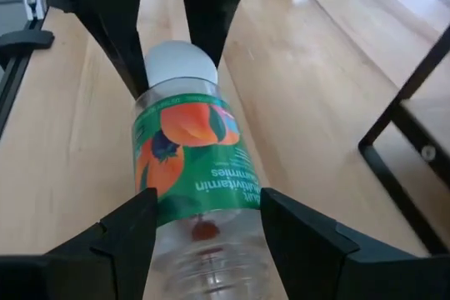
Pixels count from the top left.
How wide is the green label at pixel column 192, row 161 from the gripper's point of view in inches? Answer: 2.1
